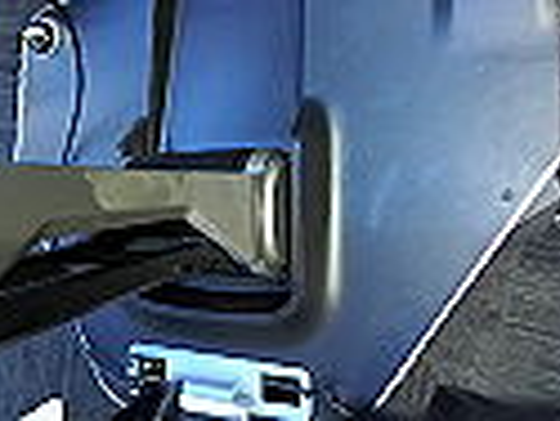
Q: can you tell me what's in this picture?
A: a blurry close-up of a bluish panel with a raised, rounded rim around a recess, a greyish arm reaching in from the left, and a pale fitting at the bottom.
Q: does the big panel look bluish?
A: yes, it has a clear blue tint.
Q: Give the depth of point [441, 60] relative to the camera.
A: Approx. 0.394 metres
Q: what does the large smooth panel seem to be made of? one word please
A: plastic
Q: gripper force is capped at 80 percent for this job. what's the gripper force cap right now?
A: 80 percent
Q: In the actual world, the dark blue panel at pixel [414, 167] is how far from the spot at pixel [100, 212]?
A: Approx. 0.304 metres
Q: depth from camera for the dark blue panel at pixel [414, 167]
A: Approx. 0.396 metres
